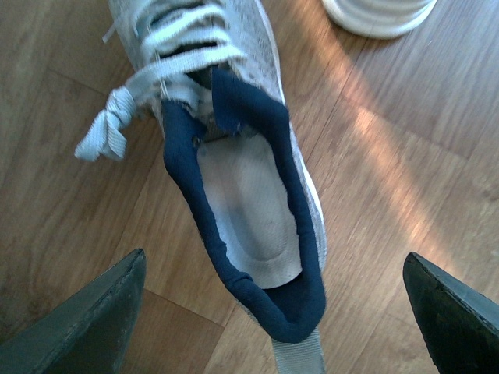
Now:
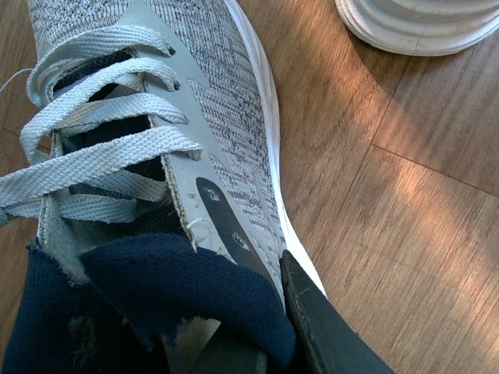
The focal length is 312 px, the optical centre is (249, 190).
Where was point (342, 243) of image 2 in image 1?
[318, 165]
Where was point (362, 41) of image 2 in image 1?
[337, 25]
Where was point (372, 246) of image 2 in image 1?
[337, 167]
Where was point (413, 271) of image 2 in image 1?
[364, 185]
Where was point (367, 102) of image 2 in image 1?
[338, 66]
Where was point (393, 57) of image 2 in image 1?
[356, 37]
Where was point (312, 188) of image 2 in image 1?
[298, 125]
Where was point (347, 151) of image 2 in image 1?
[323, 100]
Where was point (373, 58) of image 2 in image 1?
[343, 36]
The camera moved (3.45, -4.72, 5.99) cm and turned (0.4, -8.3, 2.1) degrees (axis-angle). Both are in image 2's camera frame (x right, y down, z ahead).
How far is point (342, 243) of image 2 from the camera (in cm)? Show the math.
In image 1: (318, 165)
Lens distortion: small
With the camera's turn undone = (318, 165) rotated by (-0.4, 8.3, -2.1) degrees = (366, 163)
Disparity in y = 163 - 243 = -80 px
Pixels from centre = 163 - 190 = -27 px
Depth = (focal length * move down - pixels from centre * move ahead) / disparity = (312 * (-4.72) - (-27) * 5.99) / (-80) = (-1472.64 - (-161.73)) / (-80) = -1310.91 / (-80) = 16.4 cm
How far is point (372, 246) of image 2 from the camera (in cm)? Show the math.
In image 1: (337, 167)
Lens distortion: small
With the camera's turn undone = (337, 167) rotated by (-0.4, 8.3, -2.1) degrees = (387, 164)
Disparity in y = 164 - 246 = -82 px
Pixels from centre = 164 - 190 = -26 px
Depth = (focal length * move down - pixels from centre * move ahead) / disparity = (312 * (-4.72) - (-26) * 5.99) / (-82) = (-1472.64 - (-155.74)) / (-82) = -1316.9 / (-82) = 16.1 cm
